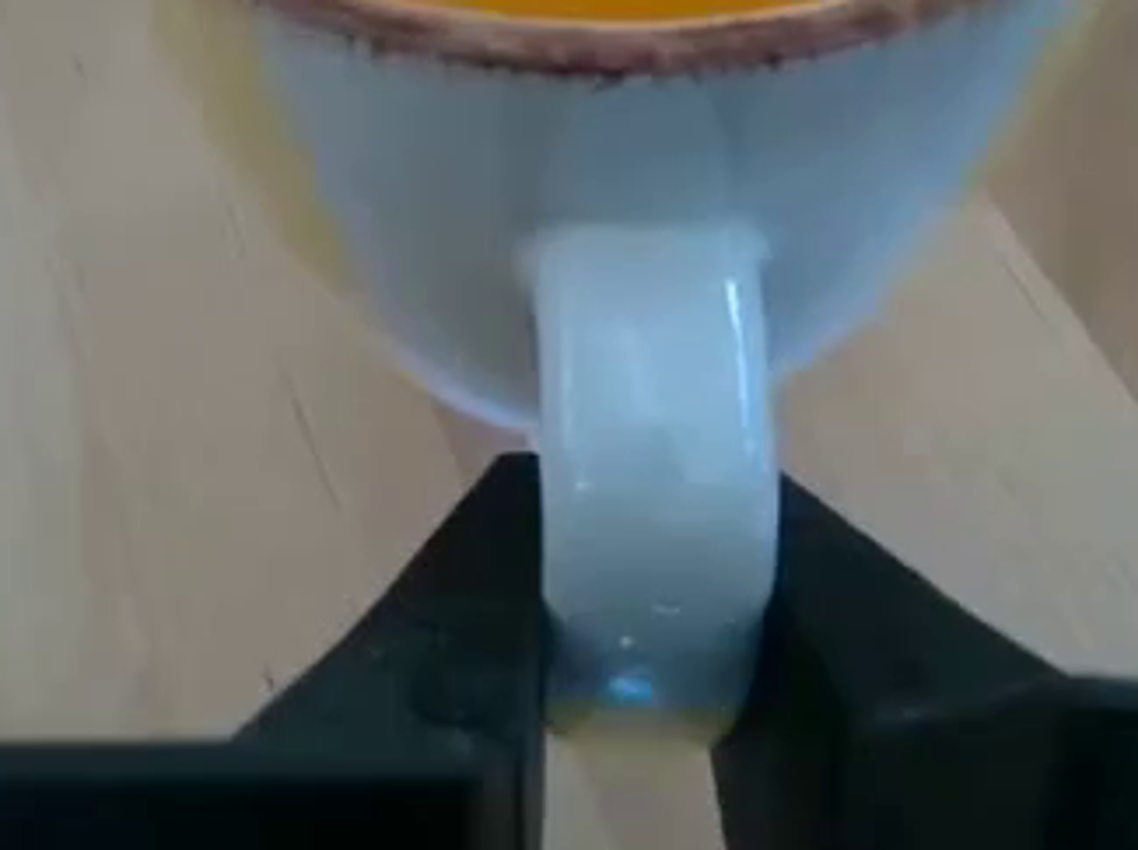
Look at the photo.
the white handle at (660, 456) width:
1.6 centimetres
